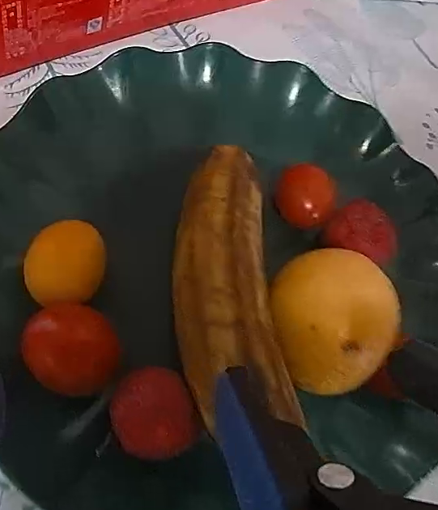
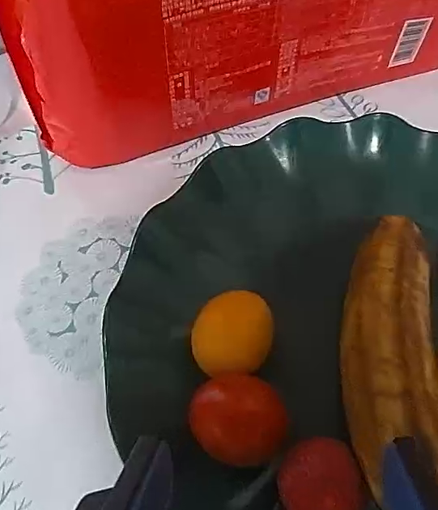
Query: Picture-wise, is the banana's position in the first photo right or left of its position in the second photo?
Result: left
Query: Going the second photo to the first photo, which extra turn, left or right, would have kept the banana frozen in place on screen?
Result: left
